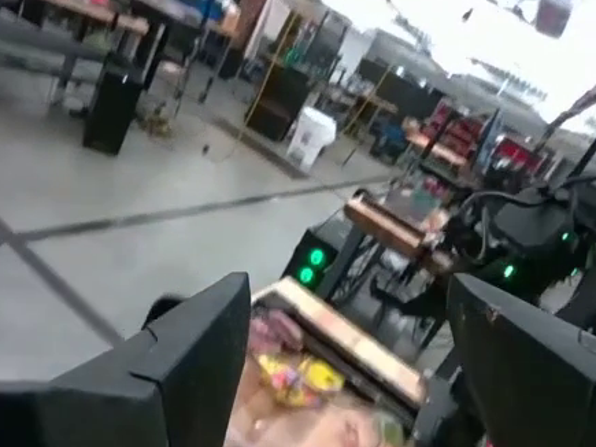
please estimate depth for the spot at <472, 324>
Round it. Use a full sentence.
Relative to the camera, the spot at <472, 324> sits at a depth of 0.1 metres.

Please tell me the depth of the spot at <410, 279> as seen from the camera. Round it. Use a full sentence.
From where the picture was taken, the spot at <410, 279> is about 2.9 metres away.

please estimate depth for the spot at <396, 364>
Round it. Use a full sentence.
The camera sees the spot at <396, 364> at a depth of 0.8 metres.

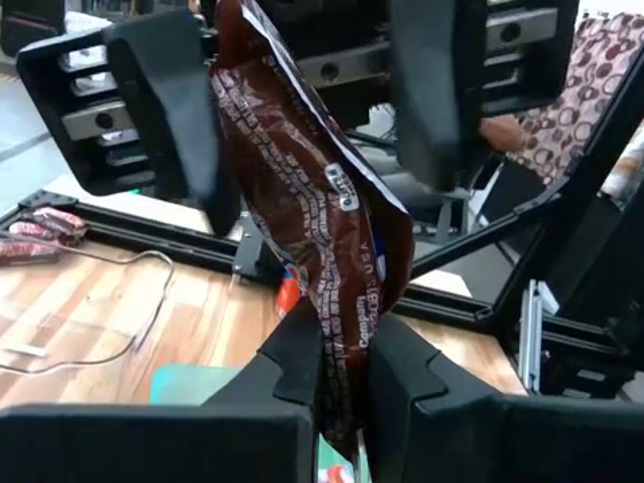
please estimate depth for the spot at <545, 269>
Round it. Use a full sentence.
Relative to the camera, the spot at <545, 269> sits at a depth of 0.6 metres.

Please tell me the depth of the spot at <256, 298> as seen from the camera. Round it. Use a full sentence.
From where the picture was taken, the spot at <256, 298> is about 0.6 metres away.

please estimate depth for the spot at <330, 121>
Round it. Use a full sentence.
The camera sees the spot at <330, 121> at a depth of 0.1 metres.

